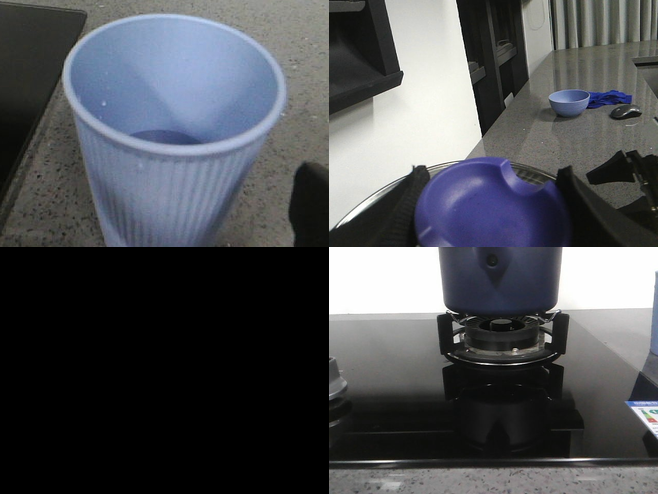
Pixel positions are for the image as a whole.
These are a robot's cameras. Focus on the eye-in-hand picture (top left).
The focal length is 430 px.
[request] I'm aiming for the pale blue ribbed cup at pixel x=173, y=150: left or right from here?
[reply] Right.
